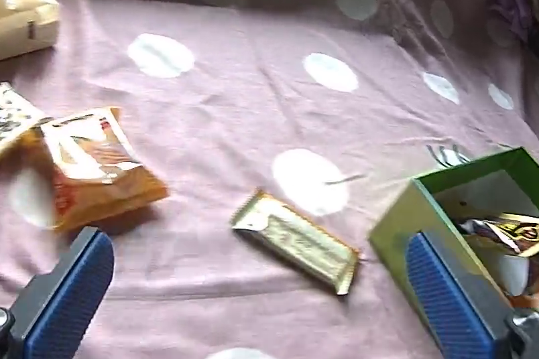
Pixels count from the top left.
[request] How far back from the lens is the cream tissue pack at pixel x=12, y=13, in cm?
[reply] It's roughly 30.1 centimetres from the lens.
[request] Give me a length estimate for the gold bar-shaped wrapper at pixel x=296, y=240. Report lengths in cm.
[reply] Around 9.6 centimetres, longest side.
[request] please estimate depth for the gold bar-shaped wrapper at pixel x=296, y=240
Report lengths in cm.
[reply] About 27.9 centimetres.
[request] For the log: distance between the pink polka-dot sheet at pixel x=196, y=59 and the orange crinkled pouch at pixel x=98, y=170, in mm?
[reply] Around 202 millimetres.
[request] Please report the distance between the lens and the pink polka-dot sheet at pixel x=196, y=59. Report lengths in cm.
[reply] Somewhere near 41.8 centimetres.
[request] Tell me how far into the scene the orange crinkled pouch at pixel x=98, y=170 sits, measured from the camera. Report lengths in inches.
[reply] Looks like 9.6 inches.
